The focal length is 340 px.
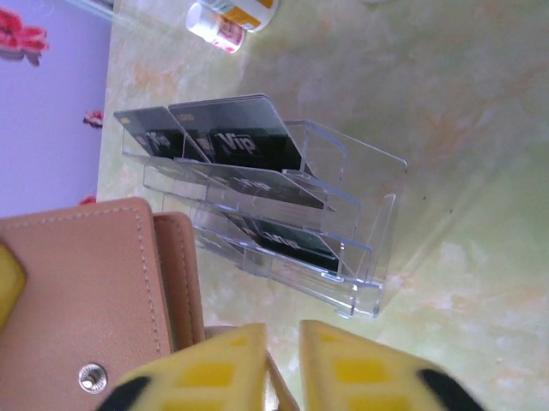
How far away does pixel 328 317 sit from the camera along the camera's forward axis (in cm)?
23.8

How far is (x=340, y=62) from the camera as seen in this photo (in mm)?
250

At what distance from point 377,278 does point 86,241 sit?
0.173 metres

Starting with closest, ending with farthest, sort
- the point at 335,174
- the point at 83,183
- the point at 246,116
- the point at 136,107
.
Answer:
the point at 246,116, the point at 335,174, the point at 136,107, the point at 83,183

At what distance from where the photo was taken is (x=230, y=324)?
312 millimetres

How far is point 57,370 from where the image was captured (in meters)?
0.103

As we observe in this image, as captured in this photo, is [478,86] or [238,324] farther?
[238,324]

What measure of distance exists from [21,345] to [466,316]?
19.7 cm

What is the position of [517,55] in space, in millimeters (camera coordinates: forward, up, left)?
(172, 79, -125)

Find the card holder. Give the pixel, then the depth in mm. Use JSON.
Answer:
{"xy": [87, 283], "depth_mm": 99}

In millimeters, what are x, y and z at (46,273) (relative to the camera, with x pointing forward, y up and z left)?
(99, -20, 69)

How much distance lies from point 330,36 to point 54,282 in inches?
9.71

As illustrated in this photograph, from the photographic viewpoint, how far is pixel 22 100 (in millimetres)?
586

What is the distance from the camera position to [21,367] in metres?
0.103

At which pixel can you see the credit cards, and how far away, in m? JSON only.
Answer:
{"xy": [250, 145], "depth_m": 0.173}

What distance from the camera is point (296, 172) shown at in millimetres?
144

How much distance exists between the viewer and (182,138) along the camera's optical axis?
0.216 m

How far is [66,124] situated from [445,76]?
67.2 cm

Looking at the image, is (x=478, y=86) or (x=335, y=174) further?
(x=335, y=174)

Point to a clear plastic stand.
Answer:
(369, 223)
